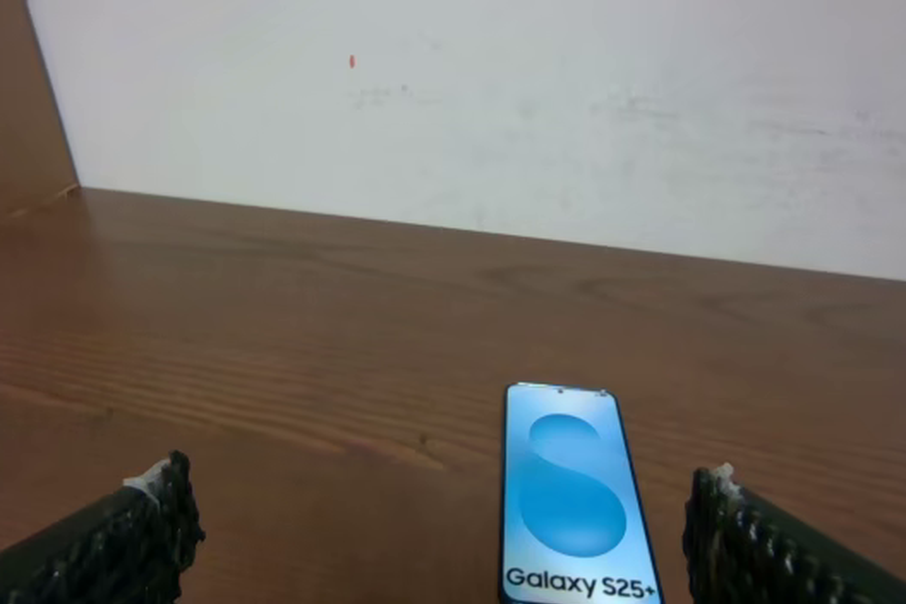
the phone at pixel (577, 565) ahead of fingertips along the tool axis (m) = 0.112
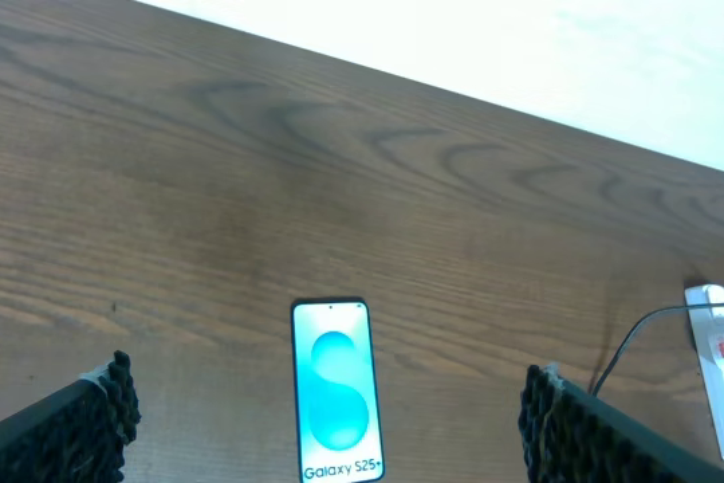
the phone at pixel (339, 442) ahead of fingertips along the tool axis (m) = 0.192
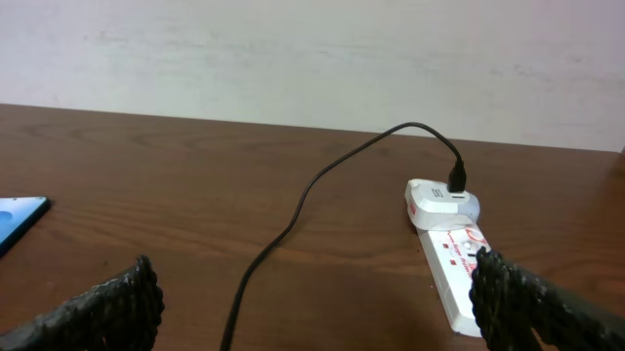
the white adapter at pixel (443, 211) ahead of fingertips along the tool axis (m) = 0.208
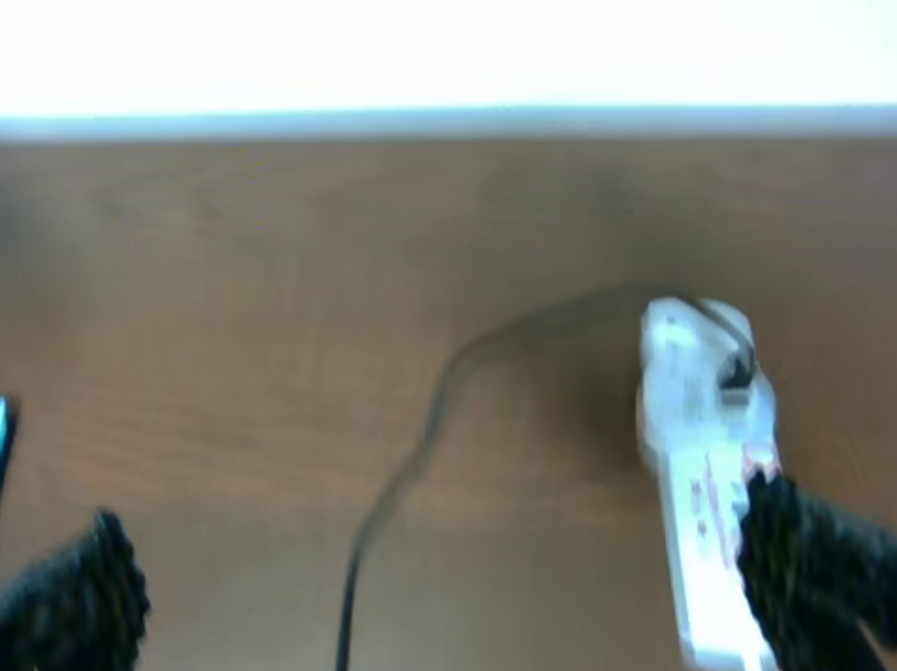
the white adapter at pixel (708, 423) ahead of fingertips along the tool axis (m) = 0.208
